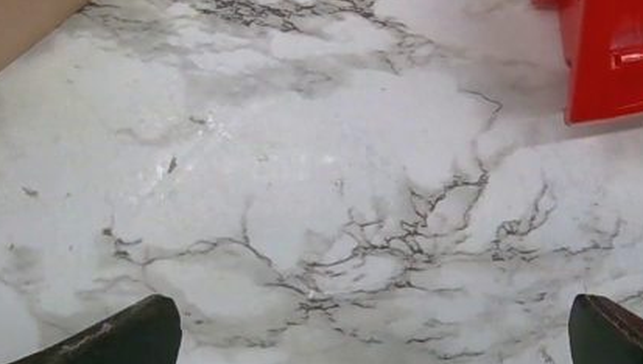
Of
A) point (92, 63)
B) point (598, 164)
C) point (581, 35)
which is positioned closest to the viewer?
point (581, 35)

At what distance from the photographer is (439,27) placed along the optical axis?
0.260 metres

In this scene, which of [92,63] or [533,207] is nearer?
[533,207]

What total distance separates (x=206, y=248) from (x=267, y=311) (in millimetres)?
34

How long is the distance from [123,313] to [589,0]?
0.486 ft

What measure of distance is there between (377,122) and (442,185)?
0.115ft

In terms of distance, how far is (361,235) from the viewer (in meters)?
0.259

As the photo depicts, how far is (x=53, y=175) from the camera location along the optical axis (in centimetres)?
27.4

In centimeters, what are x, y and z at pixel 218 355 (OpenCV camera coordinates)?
(-3.9, 6.7, 26.4)

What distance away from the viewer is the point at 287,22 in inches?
10.49

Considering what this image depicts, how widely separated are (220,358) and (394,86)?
125mm

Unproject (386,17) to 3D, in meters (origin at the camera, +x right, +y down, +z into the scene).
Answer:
(0.026, -0.063, 0.262)

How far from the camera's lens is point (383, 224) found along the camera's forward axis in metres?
0.259

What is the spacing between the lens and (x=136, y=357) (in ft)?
0.416

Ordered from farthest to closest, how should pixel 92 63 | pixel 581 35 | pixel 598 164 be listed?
1. pixel 92 63
2. pixel 598 164
3. pixel 581 35

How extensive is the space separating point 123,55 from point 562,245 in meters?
0.184

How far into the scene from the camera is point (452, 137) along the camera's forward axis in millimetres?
257

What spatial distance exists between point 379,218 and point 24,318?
0.142 metres

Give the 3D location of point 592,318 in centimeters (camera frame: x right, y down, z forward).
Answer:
(5.4, 2.7, 12.7)

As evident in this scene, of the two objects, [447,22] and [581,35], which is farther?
[447,22]

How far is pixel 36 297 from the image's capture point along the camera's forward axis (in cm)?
27.3

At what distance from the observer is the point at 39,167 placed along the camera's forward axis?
0.275 m

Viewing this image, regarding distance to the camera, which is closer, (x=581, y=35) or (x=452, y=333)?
(x=581, y=35)
